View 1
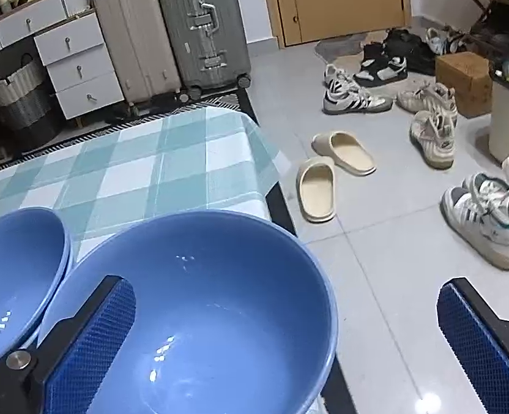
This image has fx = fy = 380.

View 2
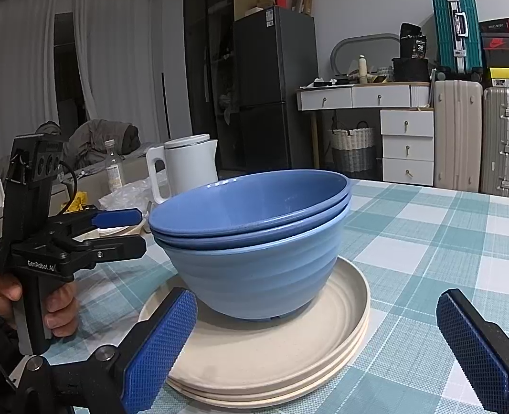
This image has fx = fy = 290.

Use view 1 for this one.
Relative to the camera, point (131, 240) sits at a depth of 0.28 m.
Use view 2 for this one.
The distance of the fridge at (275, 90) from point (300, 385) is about 2.56 m.
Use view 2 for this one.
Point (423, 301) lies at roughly 0.27 m from the camera.
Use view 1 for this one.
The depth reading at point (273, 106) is 1.81 m.
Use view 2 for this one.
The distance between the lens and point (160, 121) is 3.95 m.
